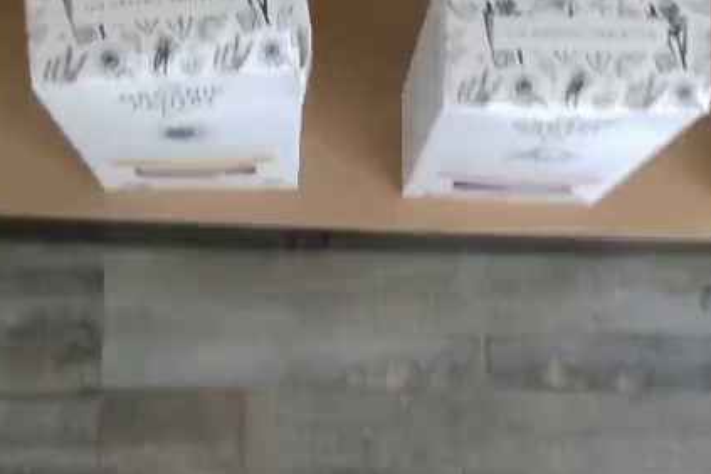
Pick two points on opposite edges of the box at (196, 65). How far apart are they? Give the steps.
True size ~ 12.2 cm
Endpoints: (30, 67), (309, 64)
Apparent size = sqrt((309 - 30)**2 + (67 - 64)**2) = 279 px
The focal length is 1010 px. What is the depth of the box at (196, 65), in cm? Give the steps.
Distance = focal length * true size / apparent size = 1010 * 12.2 / 279 = 44.2 cm
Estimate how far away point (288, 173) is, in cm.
60.3
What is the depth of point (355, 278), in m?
0.701
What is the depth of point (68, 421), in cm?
68.6
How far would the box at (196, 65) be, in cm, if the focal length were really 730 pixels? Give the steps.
Distance = focal length * true size / apparent size = 730 * 12.2 / 279 = 31.9 cm
